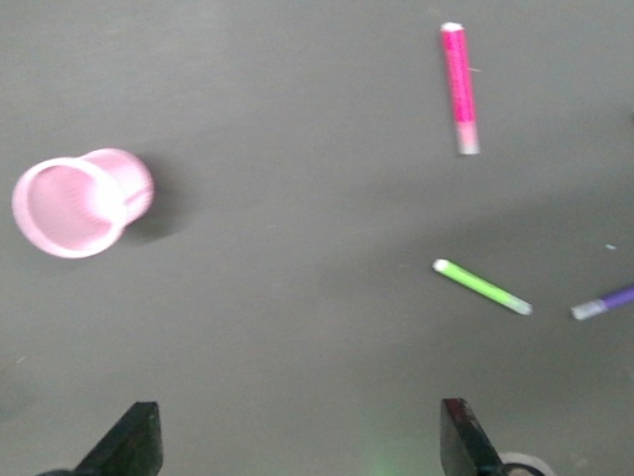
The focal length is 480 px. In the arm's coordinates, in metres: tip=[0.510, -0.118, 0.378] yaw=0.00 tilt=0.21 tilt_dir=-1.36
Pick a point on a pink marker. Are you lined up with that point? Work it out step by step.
Pink marker: at (454, 35)
Going straight down, the gripper lands at: (307, 205)
Error right in the picture ≈ 0.154 m
Error up in the picture ≈ 0.174 m
Picture right, in the arm's axes = (cos(yaw), sin(yaw)) = (cos(0.00), sin(0.00)) = (1.000, 0.000)
Picture up, in the arm's axes = (-sin(yaw), cos(yaw)) = (0.000, 1.000)
Move = error right * picture right + error up * picture up = 0.154 * (1.000, 0.000) + 0.174 * (0.000, 1.000) = (0.154, 0.174) m
New position = tip + move = (0.510, -0.118) + (0.154, 0.174) = (0.664, 0.056) m
Distance to move = sqrt(0.154^2 + 0.174^2) = 0.232 m
Lined up (within 0.02 m)? 0.232 >= 0.02, so no
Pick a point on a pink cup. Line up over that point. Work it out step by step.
Pink cup: at (74, 204)
Going straight down, the gripper lands at: (307, 205)
Error right in the picture ≈ -0.248 m
Error up in the picture ≈ 0.012 m
Picture right, in the arm's axes = (cos(yaw), sin(yaw)) = (cos(0.00), sin(0.00)) = (1.000, 0.000)
Picture up, in the arm's axes = (-sin(yaw), cos(yaw)) = (0.000, 1.000)
Move = error right * picture right + error up * picture up = -0.248 * (1.000, 0.000) + 0.012 * (0.000, 1.000) = (-0.248, 0.012) m
New position = tip + move = (0.510, -0.118) + (-0.248, 0.012) = (0.262, -0.106) m
Distance to move = sqrt((-0.248)^2 + 0.012^2) = 0.248 m
Lined up before the move (within 0.02 m)? 0.248 >= 0.02, so no
